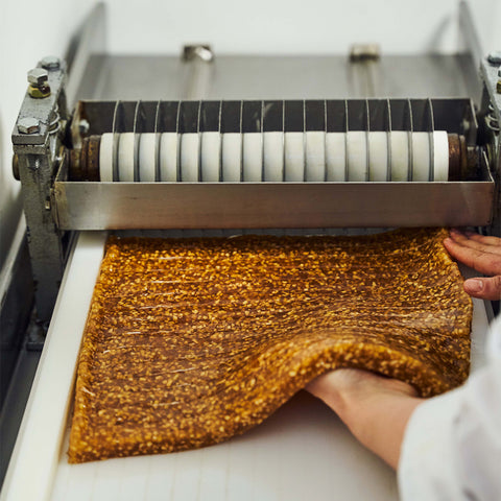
does the camera sit more than 750mm from the brushed metal panel at x=270, y=206
(yes/no) yes
How far does the metal bracket at x=42, y=177 lie from the point of view of this shot? [mm] ~973mm
Is the spot at pixel x=256, y=197 nearer to the camera than the spot at pixel x=64, y=25, or the other way round? the spot at pixel x=256, y=197
Looking at this photo, what's the depth of the amber candy sheet at x=257, y=330? [mm] ~922mm
What's the camera's distance to the roller shaft at x=270, y=159? [mm] ~1019mm
